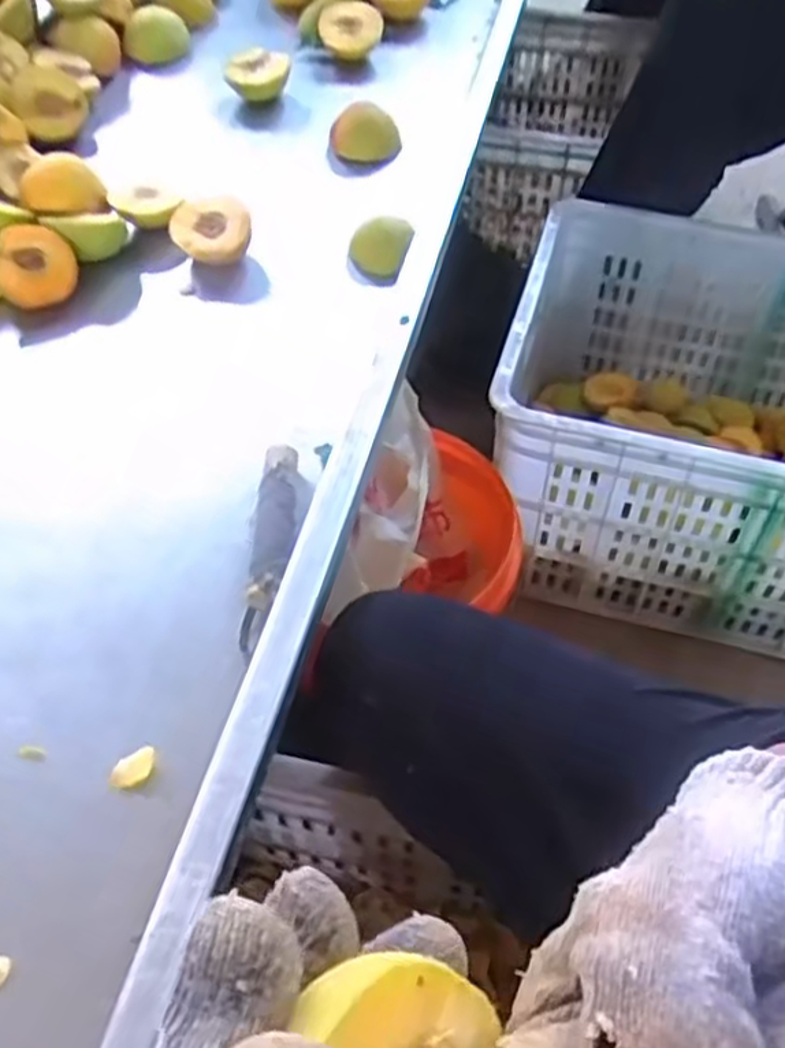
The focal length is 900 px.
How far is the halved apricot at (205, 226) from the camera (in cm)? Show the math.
Edges: (167, 230), (252, 230)
Actual size: about 6.4 cm
Size in pixels = 252 - 167 = 85 px
Distance from the camera = focal length * actual size / size in pixels = 900 * 6.4 / 85 = 67.8 cm
